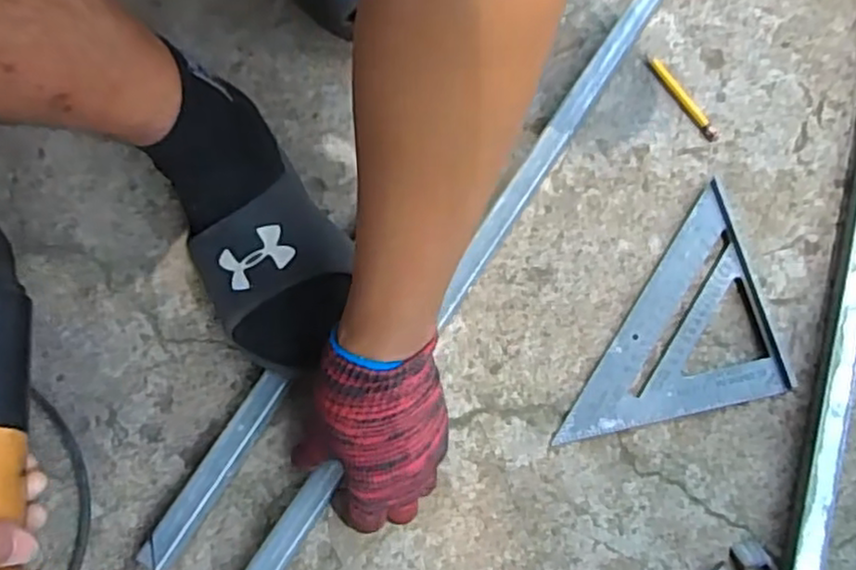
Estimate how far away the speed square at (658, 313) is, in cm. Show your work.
Opposite edges: (552, 444), (783, 356)
True size ≈ 19.1 cm
Size in the image = √((783 - 552)² + (444 - 356)²) = 247 px
Focal length ≈ 690 px
Depth = focal length × true size / size in the image = 690 × 19.1 / 247 = 53.4 cm
